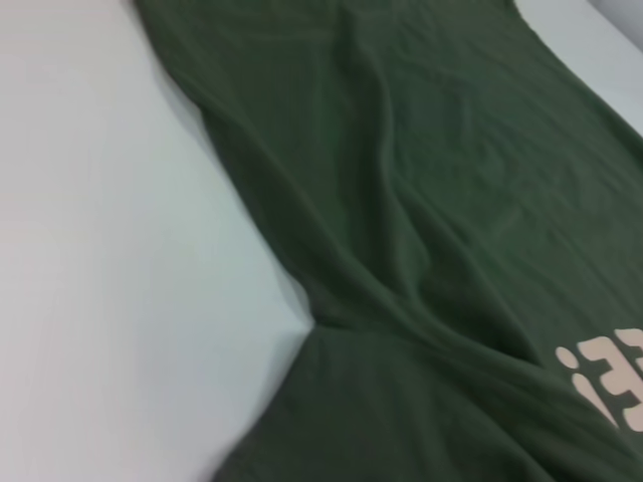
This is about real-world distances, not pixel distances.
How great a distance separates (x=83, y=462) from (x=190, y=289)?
0.080 m

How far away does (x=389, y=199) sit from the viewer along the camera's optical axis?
33.1 centimetres

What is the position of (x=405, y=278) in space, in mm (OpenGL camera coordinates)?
(44, -16, -297)

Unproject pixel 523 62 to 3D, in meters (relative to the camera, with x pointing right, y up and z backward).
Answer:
(0.210, 0.184, -0.622)

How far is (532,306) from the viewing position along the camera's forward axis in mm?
344

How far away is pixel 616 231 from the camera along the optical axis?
0.458 m

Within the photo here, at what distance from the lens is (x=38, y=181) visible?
0.251 metres

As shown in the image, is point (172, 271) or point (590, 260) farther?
point (590, 260)

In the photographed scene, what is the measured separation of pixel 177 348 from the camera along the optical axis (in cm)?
22.7

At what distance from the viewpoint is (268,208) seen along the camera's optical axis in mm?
300

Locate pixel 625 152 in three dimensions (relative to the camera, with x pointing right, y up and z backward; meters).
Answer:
(0.291, 0.088, -0.580)

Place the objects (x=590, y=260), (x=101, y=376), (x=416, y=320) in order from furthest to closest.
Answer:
(x=590, y=260)
(x=416, y=320)
(x=101, y=376)

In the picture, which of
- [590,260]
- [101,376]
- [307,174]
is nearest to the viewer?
[101,376]

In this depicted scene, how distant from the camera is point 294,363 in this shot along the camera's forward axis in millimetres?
247

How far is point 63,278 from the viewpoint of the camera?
8.90 inches

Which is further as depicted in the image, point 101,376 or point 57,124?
point 57,124

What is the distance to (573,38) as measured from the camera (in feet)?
2.595

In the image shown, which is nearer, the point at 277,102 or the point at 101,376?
the point at 101,376

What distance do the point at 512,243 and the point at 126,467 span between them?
270mm

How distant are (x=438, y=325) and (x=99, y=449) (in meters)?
0.158

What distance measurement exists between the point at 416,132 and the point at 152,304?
252 mm

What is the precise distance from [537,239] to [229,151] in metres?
0.209

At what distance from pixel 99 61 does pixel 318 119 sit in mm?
129
